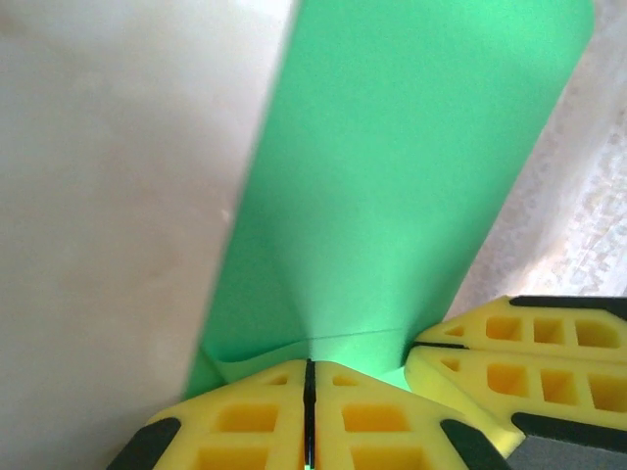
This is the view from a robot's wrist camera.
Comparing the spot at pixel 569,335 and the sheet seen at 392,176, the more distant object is the spot at pixel 569,335.
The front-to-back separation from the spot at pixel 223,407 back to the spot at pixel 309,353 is 2.5cm.
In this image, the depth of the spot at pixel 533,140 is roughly 13.0cm.
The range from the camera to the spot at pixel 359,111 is 7.4cm.
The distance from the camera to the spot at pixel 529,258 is 17.9cm.
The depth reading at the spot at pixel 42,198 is 4.6cm.
